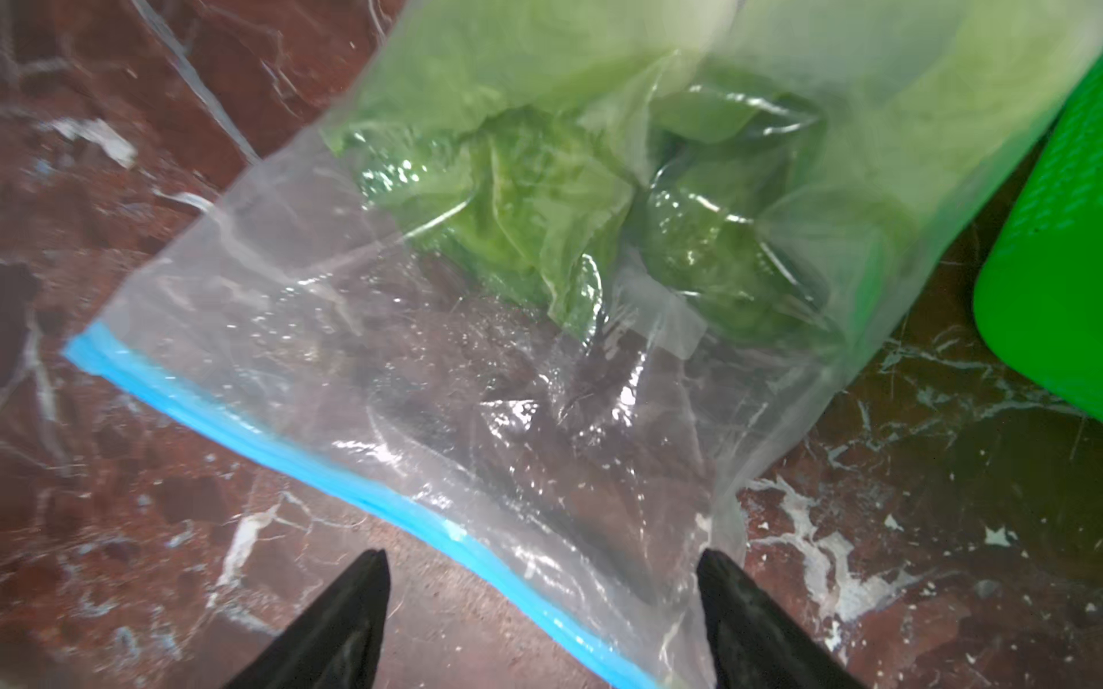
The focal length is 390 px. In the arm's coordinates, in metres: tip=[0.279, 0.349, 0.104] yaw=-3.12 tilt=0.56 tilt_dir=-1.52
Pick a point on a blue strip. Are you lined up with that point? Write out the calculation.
Blue strip: at (97, 352)
Going straight down, the gripper lands at: (544, 479)
Offset right in the picture ≈ -0.224 m
Offset up in the picture ≈ 0.056 m
Picture right, in the arm's axes = (cos(yaw), sin(yaw)) = (cos(-3.12), sin(-3.12)) = (-1.000, -0.022)
Picture up, in the arm's axes = (-sin(yaw), cos(yaw)) = (0.022, -1.000)
Move = offset right * picture right + offset up * picture up = -0.224 * (-1.000, -0.022) + 0.056 * (0.022, -1.000) = (0.225, -0.051) m
Target = tip + move = (0.279, 0.349) + (0.225, -0.051) = (0.504, 0.298) m
Distance to move = sqrt(0.225^2 + (-0.051)^2) = 0.231 m
Lined up (within 0.02 m)? 0.231 >= 0.02, so no
